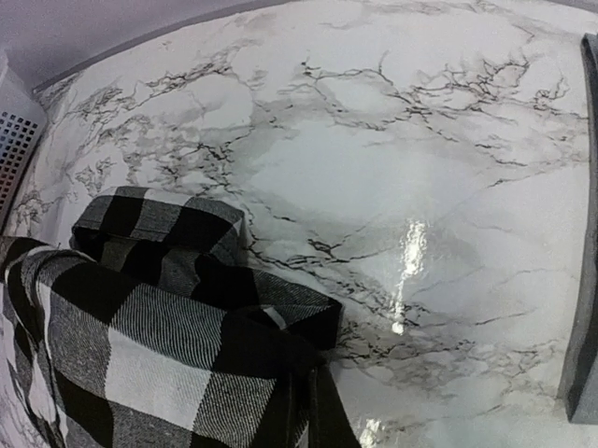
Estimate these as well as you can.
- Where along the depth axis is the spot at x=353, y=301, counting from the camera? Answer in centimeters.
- 15.6 centimeters
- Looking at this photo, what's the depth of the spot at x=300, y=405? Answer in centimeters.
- 7.5 centimeters
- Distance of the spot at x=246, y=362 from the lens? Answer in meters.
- 0.086 meters
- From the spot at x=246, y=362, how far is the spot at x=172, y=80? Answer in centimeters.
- 25.1 centimeters
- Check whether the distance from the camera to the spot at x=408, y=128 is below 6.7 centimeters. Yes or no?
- No
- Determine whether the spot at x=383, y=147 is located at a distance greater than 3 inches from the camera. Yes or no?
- Yes
